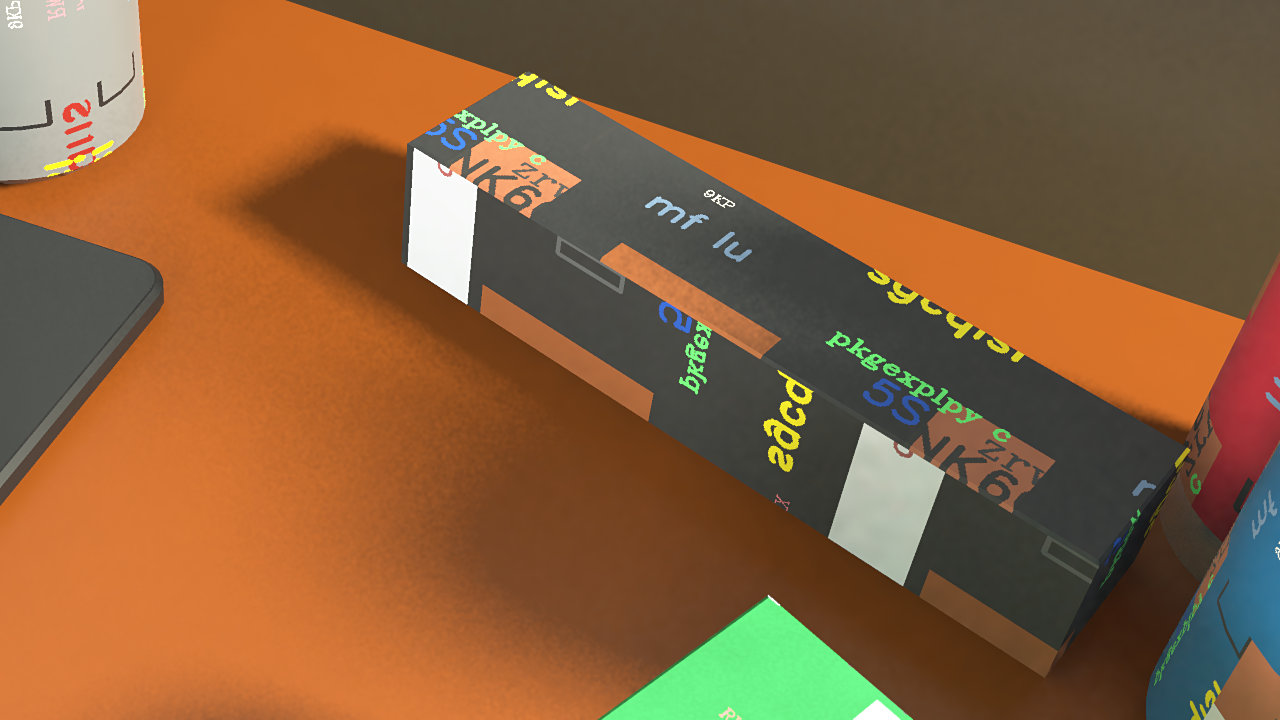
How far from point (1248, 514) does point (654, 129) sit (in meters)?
0.235

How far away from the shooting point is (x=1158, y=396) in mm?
468

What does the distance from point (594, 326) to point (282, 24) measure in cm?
17.5

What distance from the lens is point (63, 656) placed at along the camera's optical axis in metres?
0.365

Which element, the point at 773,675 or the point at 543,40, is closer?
the point at 773,675

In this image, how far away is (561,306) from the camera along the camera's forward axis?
0.434 meters

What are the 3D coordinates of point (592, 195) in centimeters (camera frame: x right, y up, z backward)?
(-1.2, 4.0, -43.3)

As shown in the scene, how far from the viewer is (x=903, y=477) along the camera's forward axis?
1.278 ft

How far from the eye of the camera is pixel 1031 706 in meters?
0.389

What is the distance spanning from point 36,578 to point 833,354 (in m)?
0.182

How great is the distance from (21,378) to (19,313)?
0.073ft

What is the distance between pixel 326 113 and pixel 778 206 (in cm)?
13.3

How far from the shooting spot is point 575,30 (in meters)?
0.678

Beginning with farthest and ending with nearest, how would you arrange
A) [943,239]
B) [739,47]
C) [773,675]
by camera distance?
[739,47] → [943,239] → [773,675]

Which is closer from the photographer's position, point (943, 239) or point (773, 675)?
point (773, 675)

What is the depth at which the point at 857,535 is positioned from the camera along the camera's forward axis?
409 mm

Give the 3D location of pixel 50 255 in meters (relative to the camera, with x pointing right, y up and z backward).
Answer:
(-0.147, 0.026, -0.439)

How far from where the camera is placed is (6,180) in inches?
18.16

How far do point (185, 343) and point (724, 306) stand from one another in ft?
0.441

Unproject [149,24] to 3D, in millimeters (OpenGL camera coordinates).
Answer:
(-147, 101, -530)

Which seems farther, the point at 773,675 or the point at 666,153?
the point at 666,153

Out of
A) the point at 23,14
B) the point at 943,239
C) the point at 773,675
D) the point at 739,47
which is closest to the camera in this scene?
the point at 773,675

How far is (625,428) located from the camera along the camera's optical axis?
0.434m
